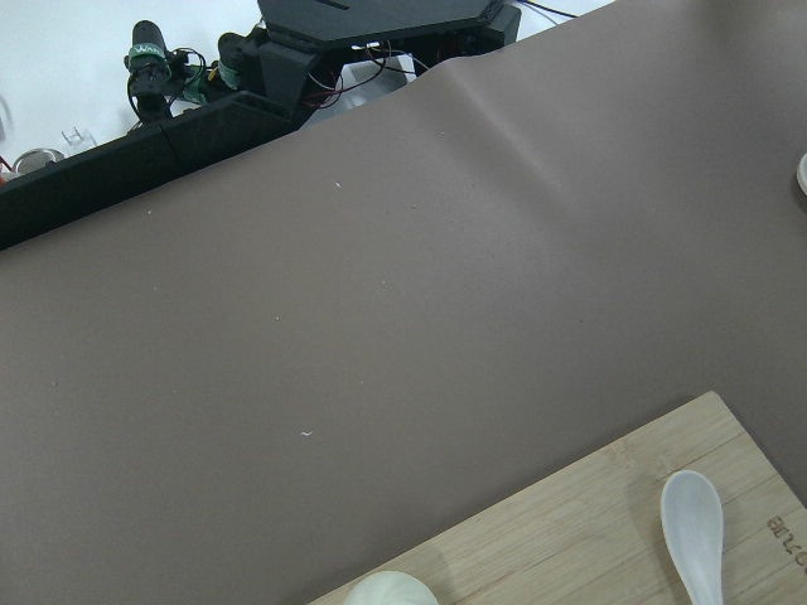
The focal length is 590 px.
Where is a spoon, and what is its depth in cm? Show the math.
Position in the image: (690, 501)
Opposite edges: (665, 537), (721, 537)
Size in pixels = 721 − 665 = 56 px
True size ≈ 3.4 cm
Depth = focal length × true size ÷ size in pixels = 590 × 3.4 ÷ 56 = 35.8 cm
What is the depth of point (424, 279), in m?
0.467
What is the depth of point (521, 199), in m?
0.502
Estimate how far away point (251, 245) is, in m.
0.484
